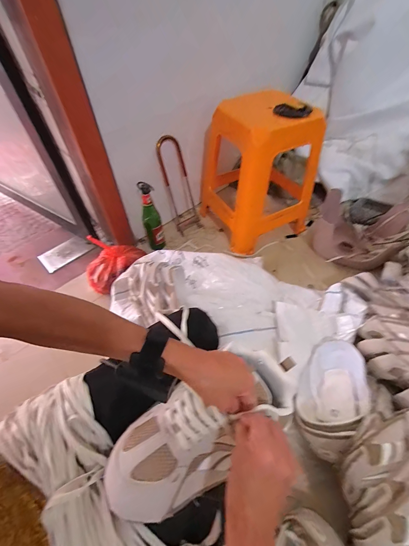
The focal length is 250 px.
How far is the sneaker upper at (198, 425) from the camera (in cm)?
33.4
